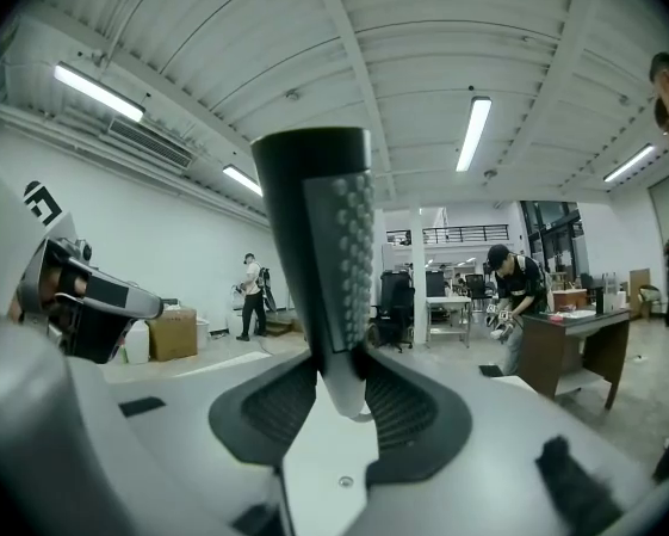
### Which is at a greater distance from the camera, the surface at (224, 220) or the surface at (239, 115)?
The surface at (224, 220).

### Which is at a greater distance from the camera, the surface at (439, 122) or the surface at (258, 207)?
The surface at (258, 207).

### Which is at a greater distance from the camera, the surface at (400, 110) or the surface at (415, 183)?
The surface at (415, 183).

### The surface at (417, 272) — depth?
3.05 meters.

